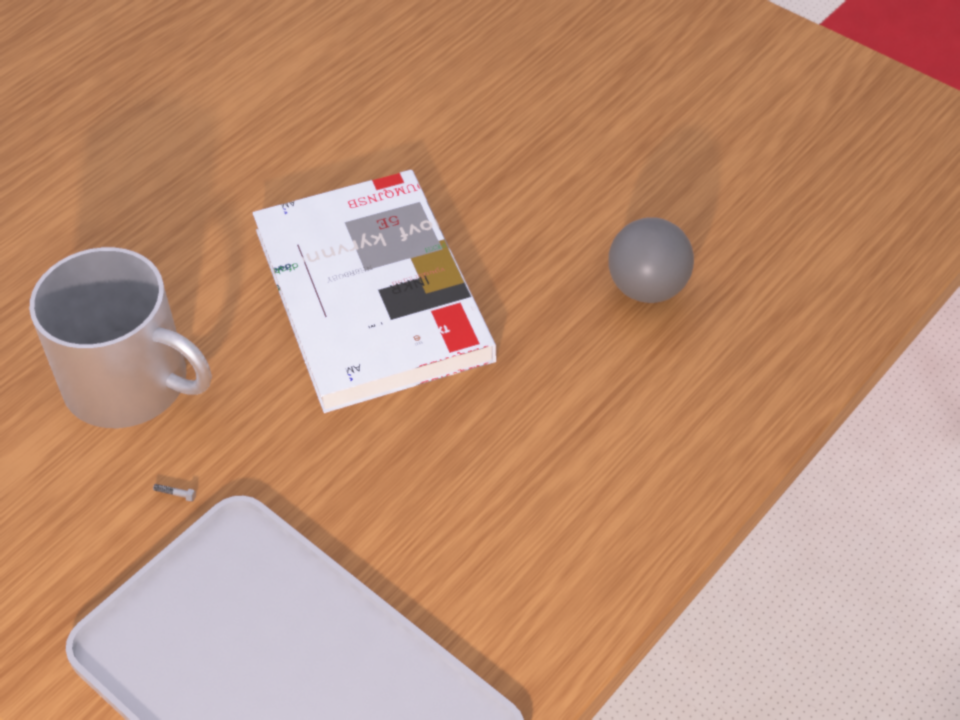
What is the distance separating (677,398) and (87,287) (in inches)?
16.47

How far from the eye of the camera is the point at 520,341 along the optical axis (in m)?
1.10

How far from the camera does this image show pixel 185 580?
977 mm

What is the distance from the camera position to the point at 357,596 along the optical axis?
968mm

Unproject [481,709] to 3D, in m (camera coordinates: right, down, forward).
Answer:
(0.001, 0.210, 0.918)

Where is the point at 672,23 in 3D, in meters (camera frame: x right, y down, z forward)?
(0.166, -0.289, 1.313)

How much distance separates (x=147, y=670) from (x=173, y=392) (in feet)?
0.69

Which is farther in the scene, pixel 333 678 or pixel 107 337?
pixel 107 337

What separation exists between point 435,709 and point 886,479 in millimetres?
1349

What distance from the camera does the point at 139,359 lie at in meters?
1.01

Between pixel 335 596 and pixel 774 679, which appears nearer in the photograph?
pixel 335 596

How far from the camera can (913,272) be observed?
1.13m

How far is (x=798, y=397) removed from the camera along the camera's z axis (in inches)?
41.79

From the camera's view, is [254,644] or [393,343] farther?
[393,343]

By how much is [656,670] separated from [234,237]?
1017mm

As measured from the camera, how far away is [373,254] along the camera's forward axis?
112.6cm

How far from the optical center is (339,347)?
1072 millimetres
